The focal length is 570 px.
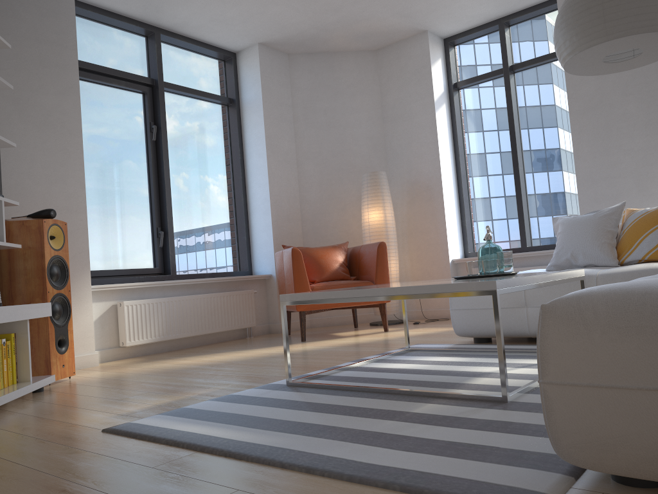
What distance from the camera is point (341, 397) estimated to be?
2346 mm

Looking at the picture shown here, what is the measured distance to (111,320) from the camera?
178 inches

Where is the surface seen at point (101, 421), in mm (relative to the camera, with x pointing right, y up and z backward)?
(-923, -709, -2316)

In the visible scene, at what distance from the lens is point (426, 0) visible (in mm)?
5285

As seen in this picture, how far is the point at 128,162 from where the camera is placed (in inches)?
202

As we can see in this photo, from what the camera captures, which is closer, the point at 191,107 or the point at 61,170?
the point at 61,170

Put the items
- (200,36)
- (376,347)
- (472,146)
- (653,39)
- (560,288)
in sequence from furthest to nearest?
(472,146) > (200,36) > (376,347) > (560,288) > (653,39)

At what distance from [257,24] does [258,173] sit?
4.73 ft

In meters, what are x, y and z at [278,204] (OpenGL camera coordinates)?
(-0.52, 0.44, -5.91)

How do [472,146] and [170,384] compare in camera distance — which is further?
[472,146]

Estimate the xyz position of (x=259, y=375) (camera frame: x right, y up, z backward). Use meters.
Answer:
(-0.38, -0.71, -3.15)

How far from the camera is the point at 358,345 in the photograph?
416 centimetres

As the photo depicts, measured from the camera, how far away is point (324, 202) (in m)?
6.19

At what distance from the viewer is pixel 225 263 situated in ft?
19.3

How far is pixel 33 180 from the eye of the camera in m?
4.02

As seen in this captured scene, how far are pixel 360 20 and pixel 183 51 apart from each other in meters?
1.80

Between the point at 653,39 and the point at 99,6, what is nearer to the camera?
the point at 653,39

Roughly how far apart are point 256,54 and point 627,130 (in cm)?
360

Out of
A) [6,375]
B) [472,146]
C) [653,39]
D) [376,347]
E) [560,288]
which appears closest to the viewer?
[653,39]

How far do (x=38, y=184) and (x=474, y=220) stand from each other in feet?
13.7

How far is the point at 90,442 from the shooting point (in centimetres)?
199

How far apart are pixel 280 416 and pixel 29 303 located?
6.95ft

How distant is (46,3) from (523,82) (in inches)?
171
